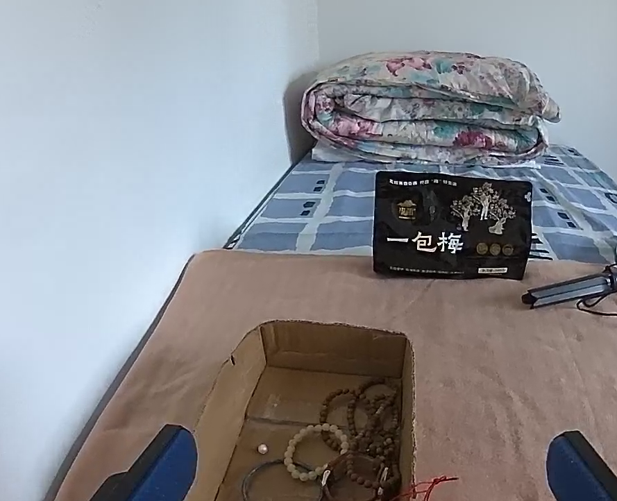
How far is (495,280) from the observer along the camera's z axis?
60.0 centimetres

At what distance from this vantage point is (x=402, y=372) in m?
0.427

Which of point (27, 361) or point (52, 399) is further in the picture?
point (52, 399)

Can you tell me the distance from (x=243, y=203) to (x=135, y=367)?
0.506 m

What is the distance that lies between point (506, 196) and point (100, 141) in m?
0.551

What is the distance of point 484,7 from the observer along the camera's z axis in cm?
134.4

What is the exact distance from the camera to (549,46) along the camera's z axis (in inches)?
52.79

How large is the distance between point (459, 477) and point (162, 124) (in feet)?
1.949

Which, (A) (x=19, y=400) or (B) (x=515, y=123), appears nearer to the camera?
(A) (x=19, y=400)

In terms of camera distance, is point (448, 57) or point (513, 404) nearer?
point (513, 404)

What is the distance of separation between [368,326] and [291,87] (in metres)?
0.925

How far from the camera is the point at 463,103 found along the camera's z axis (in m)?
1.104

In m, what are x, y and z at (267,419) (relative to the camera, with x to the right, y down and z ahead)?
(-0.043, 0.164, 0.398)

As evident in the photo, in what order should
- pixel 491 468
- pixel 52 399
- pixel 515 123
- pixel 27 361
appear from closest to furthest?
pixel 491 468
pixel 27 361
pixel 52 399
pixel 515 123

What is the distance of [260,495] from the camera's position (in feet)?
1.060

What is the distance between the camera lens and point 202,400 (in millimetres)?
436

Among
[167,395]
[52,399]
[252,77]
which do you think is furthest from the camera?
[252,77]

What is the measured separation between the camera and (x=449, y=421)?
0.381 metres

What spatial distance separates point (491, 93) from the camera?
104.5 centimetres

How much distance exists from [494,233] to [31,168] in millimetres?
596

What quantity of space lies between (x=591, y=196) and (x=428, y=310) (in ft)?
2.506

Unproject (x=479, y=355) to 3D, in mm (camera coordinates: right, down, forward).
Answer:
(199, 121, 463)

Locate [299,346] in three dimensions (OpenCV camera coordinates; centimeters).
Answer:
(-1.1, 10.3, 45.6)
